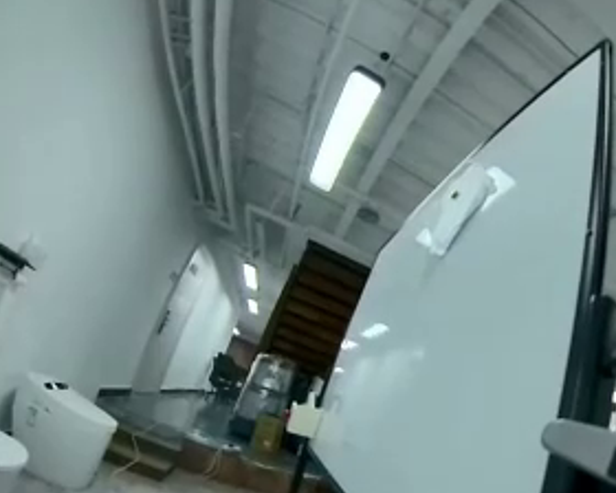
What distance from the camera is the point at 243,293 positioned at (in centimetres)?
546.3

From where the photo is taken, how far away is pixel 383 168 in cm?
259.4

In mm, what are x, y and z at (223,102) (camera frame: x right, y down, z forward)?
(-569, -914, 2306)

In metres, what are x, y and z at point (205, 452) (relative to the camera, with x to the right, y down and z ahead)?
(-0.982, 1.613, 2.607)

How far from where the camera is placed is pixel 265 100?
2581mm

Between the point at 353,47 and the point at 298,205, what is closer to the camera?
the point at 353,47

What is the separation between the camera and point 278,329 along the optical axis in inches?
174.24

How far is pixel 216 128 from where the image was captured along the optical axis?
108.81 inches

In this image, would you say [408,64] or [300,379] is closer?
[408,64]

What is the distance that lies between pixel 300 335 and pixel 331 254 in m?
1.167

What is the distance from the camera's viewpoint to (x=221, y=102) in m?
2.292

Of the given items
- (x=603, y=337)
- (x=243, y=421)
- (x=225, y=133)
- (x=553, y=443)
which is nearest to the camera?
(x=553, y=443)

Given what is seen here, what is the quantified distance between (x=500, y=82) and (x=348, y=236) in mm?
2238

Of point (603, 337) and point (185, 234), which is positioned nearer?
point (603, 337)

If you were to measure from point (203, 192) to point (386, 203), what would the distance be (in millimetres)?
1776

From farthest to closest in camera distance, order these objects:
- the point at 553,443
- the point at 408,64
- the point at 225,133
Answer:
the point at 225,133 > the point at 408,64 > the point at 553,443

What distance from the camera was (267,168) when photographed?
3327 millimetres

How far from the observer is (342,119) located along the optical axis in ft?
6.438

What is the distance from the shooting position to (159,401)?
386.2 cm

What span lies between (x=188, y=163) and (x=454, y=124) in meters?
2.290

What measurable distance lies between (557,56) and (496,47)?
11.66 inches

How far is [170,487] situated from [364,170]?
276.5cm

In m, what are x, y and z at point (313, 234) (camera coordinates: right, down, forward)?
(0.053, -0.122, 3.572)
